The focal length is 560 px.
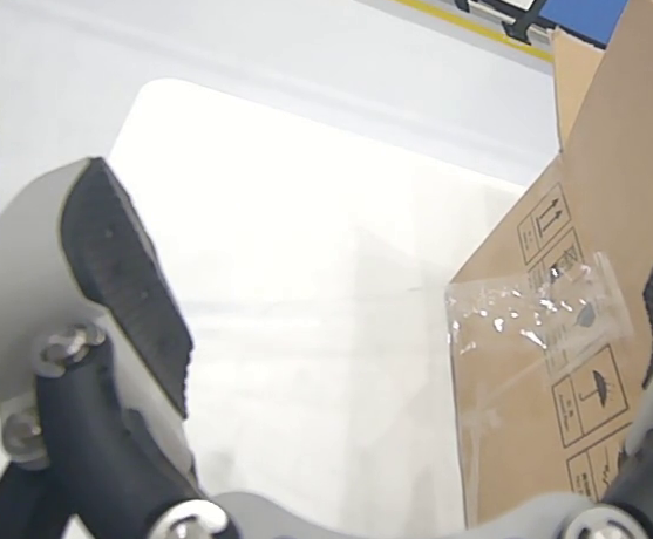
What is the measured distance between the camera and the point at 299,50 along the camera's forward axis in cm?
176.0

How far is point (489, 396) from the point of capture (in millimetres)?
370

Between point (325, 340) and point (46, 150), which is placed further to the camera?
point (46, 150)

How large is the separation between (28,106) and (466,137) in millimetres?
1256

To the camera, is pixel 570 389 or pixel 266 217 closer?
pixel 570 389

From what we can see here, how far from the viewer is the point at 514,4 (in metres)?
2.37

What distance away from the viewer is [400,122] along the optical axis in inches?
68.23

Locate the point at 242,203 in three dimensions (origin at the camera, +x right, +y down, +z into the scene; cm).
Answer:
(-6.4, -5.1, 43.9)

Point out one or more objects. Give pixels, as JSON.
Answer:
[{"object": "clear plastic pouch", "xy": [537, 305]}]

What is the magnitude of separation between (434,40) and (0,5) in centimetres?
148.6

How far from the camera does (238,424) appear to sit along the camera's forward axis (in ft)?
1.13

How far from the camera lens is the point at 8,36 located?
4.412 ft

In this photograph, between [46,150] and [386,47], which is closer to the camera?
[46,150]

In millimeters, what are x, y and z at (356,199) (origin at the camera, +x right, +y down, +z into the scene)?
(27, -60, 484)

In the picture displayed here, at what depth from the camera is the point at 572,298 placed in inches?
11.80

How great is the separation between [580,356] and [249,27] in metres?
1.70

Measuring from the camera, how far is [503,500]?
331 millimetres

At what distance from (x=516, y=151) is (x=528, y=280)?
166.9cm
